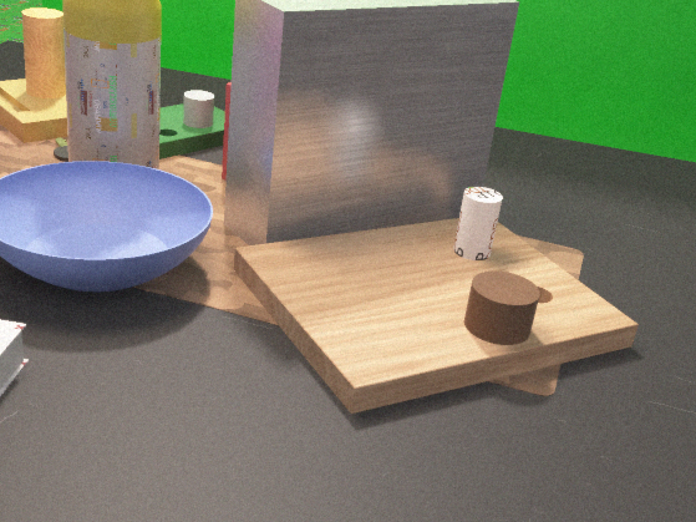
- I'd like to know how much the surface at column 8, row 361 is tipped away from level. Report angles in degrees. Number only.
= 89
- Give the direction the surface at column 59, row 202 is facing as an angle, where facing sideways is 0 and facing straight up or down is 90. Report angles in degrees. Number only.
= 43
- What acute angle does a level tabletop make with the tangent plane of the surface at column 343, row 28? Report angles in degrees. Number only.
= 90
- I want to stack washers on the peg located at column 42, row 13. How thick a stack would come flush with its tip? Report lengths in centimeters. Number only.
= 7
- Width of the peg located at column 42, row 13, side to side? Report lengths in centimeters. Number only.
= 3
